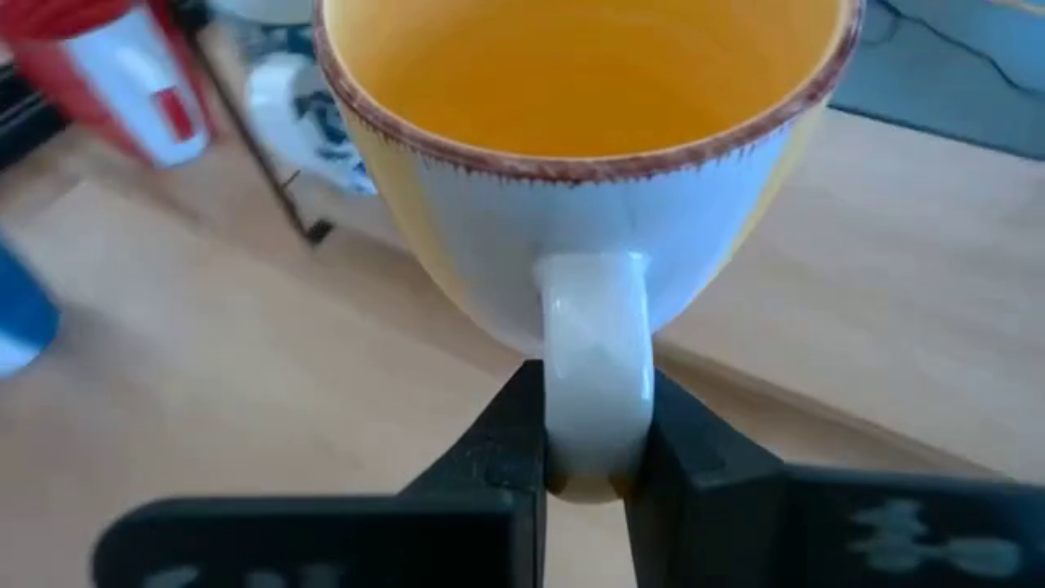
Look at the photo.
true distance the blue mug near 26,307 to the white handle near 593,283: 34 cm
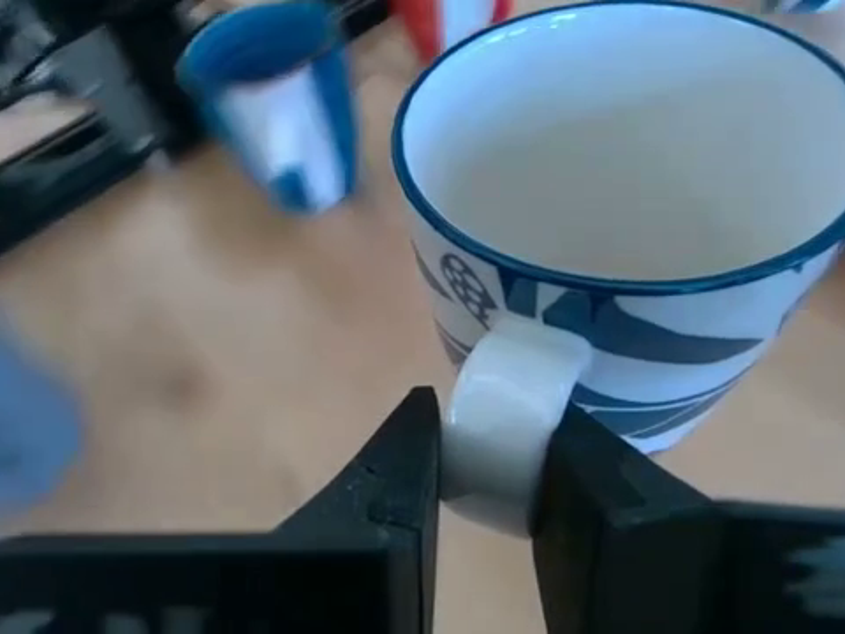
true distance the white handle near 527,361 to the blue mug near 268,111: 24 cm
